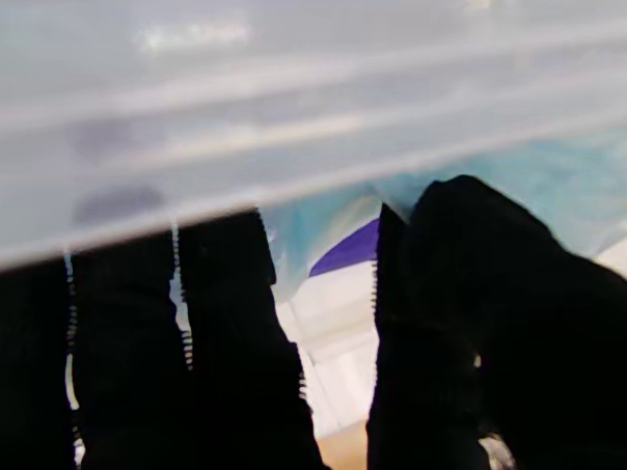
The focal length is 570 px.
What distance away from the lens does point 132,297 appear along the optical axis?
0.310ft

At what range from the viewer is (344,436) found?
1.338ft

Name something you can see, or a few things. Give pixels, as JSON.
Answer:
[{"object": "translucent crate wall", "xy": [117, 82]}]

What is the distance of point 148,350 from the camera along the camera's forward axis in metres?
0.090

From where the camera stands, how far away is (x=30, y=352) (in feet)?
0.291

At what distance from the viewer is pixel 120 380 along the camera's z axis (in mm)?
86

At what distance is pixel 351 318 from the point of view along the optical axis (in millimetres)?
445

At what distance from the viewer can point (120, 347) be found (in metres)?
0.089

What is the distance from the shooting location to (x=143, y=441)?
0.080m
